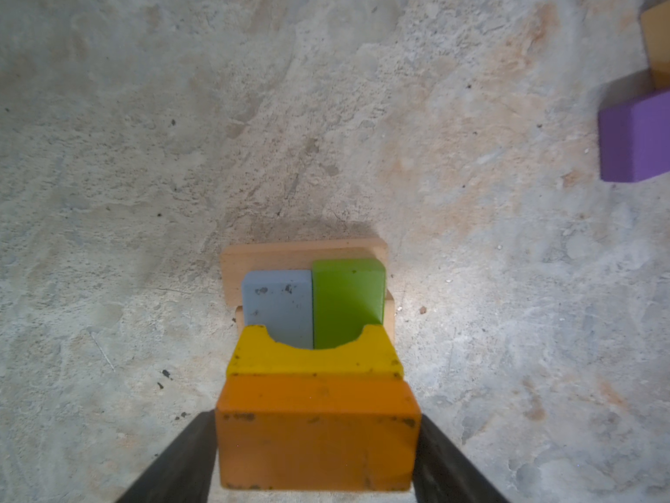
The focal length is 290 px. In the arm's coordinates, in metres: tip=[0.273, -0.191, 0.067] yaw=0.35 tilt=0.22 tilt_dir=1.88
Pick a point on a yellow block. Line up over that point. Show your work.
Yellow block: at (312, 358)
Where the gripper would land: (309, 428)
Error right in the picture ≈ 0.001 m
Error up in the picture ≈ 0.018 m
Picture right, in the arm's axes = (cos(yaw), sin(yaw)) = (cos(0.35), sin(0.35)) = (0.939, 0.343)
Picture up, in the arm's axes = (-sin(yaw), cos(yaw)) = (-0.343, 0.939)
Move = error right · picture right + error up · picture up = 0.001 · (0.939, 0.343) + 0.018 · (-0.343, 0.939) = (-0.005, 0.017) m
New position = tip + move = (0.273, -0.191) + (-0.005, 0.017) = (0.268, -0.174) m
Distance to move = √((-0.005)² + 0.017²) = 0.018 m
Already lined up (within 0.02 m)? 0.018 < 0.02, so yes
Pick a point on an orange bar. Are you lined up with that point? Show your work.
Orange bar: at (316, 436)
Where the gripper would land: (309, 428)
Error right in the picture ≈ 0.002 m
Error up in the picture ≈ 0.008 m, after correcting for the viewing angle (in raw pixels, the point is below the landing spot)
Picture right, in the arm's axes = (cos(yaw), sin(yaw)) = (cos(0.35), sin(0.35)) = (0.939, 0.343)
Picture up, in the arm's axes = (-sin(yaw), cos(yaw)) = (-0.343, 0.939)
Move = error right · picture right + error up · picture up = 0.002 · (0.939, 0.343) + 0.008 · (-0.343, 0.939) = (-0.001, 0.008) m
New position = tip + move = (0.273, -0.191) + (-0.001, 0.008) = (0.272, -0.183) m
Distance to move = √((-0.001)² + 0.008²) = 0.008 m
Lined up (within 0.02 m)? 0.008 < 0.02, so yes
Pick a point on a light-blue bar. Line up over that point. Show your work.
Light-blue bar: at (277, 304)
Where the gripper would land: (309, 428)
Error right in the picture ≈ -0.013 m
Error up in the picture ≈ 0.027 m
Picture right, in the arm's axes = (cos(yaw), sin(yaw)) = (cos(0.35), sin(0.35)) = (0.939, 0.343)
Picture up, in the arm's axes = (-sin(yaw), cos(yaw)) = (-0.343, 0.939)
Move = error right · picture right + error up · picture up = -0.013 · (0.939, 0.343) + 0.027 · (-0.343, 0.939) = (-0.021, 0.021) m
New position = tip + move = (0.273, -0.191) + (-0.021, 0.021) = (0.252, -0.170) m
Distance to move = √((-0.021)² + 0.021²) = 0.030 m
Already lined up (within 0.02 m)? 0.030 ≥ 0.02, so no
